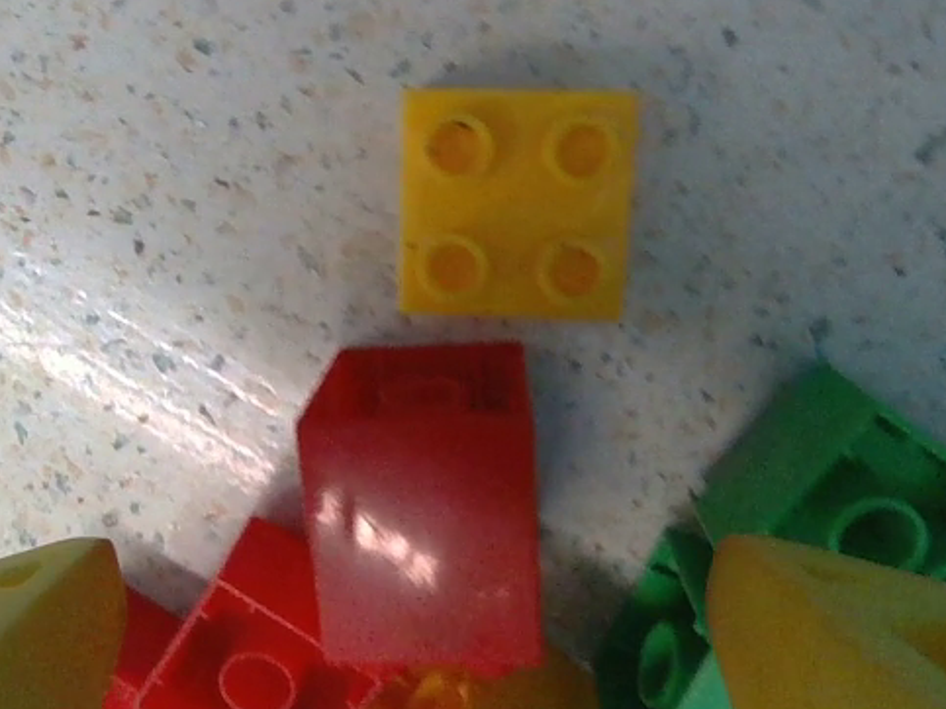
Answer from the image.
(1) Which direction, left or right as seen in the image, should the red lego near (414,431) be nudged to get it closer to the green brick near (833,471)?
Solution: right
(2) From the camera's view, would pushing the green brick near (833,471) on its right side make it slide toward the red lego near (414,431)?
Solution: yes
